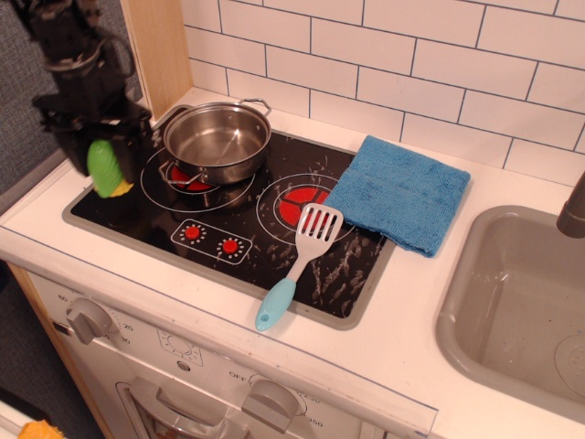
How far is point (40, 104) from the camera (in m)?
0.43
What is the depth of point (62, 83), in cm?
40.0
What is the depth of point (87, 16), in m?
0.37
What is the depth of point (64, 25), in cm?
36.6
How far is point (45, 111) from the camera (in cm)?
44.0
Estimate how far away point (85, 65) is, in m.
0.38
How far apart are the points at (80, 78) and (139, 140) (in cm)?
6.3
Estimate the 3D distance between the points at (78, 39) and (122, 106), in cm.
6.2
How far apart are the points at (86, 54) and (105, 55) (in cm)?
2.7
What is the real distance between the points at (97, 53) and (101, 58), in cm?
1.5
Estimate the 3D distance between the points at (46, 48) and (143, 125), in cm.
8.4
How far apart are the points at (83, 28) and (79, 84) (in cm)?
3.9
